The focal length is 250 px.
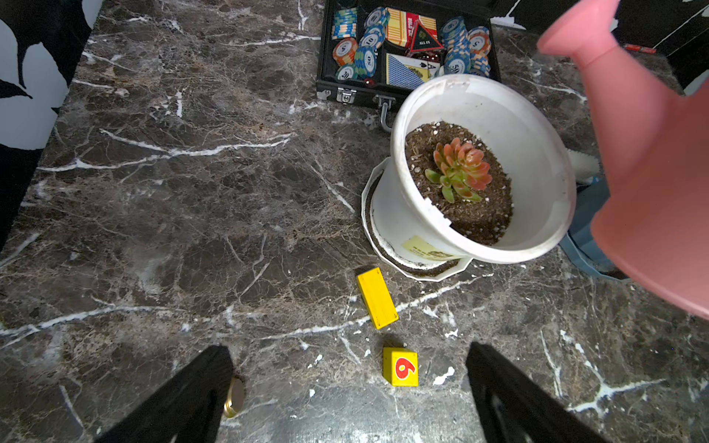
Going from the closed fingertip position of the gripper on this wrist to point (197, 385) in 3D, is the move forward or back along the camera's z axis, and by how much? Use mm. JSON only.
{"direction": "back", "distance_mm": 20}

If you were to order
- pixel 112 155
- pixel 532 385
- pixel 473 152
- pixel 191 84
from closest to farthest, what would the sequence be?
pixel 532 385 → pixel 473 152 → pixel 112 155 → pixel 191 84

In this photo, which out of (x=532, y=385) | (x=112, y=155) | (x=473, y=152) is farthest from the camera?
(x=112, y=155)

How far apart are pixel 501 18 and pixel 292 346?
2.266 ft

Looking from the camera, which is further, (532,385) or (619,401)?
(619,401)

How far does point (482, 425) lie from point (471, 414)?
25.1 centimetres

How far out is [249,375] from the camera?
25.5cm

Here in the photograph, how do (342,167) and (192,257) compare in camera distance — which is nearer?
(192,257)

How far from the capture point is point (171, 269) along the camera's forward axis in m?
0.274

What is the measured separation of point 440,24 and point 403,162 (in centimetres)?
38.8

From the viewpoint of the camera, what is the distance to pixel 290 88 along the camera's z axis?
0.372 meters

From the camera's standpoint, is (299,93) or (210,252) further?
(299,93)

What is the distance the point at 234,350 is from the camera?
26.0cm

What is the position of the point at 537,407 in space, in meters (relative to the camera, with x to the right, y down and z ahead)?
(0.048, 0.046, 0.063)

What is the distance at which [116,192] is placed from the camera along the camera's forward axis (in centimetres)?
28.9

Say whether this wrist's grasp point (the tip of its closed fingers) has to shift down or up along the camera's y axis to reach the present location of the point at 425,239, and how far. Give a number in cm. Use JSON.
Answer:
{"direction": "up", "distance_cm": 3.0}

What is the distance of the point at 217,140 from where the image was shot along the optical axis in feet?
1.076

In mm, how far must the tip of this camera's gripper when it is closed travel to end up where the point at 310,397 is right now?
210

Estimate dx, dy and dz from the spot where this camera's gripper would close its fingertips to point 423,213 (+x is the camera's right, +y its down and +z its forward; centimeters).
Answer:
(5.5, -5.1, 8.8)

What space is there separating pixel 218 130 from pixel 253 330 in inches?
9.57

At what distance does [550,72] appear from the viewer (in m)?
0.478

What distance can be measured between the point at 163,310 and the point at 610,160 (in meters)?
0.401

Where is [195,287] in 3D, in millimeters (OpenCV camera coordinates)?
(-167, 74, 272)

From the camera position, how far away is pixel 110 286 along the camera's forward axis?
0.852 feet

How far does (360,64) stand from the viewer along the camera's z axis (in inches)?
14.31

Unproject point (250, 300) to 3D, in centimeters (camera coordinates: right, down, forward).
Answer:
(-10.9, 8.9, 27.7)

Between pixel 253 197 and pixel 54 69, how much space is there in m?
0.331
